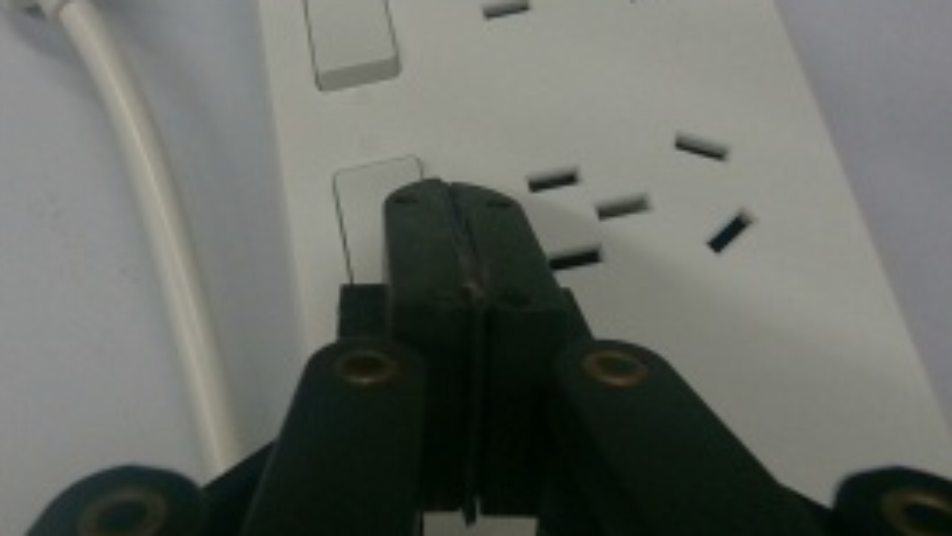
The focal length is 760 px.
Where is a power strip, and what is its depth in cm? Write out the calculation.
Pixel: (526, 47)
Opposite edges: (284, 173), (811, 101)
Apparent span = √((811 − 284)² + (173 − 101)²) = 532 px
Real span ≈ 8.3 cm
Distance = focal length × real span ÷ apparent span = 760 × 8.3 ÷ 532 = 11.9 cm
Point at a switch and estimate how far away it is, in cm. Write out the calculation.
Pixel: (351, 47)
Opposite edges: (311, 19), (386, 4)
Apparent span = √((386 − 311)² + (19 − 4)²) = 76 px
Real span ≈ 1.3 cm
Distance = focal length × real span ÷ apparent span = 760 × 1.3 ÷ 76 = 13.0 cm
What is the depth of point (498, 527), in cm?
8.4
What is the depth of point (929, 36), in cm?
14.4
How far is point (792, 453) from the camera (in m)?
0.100
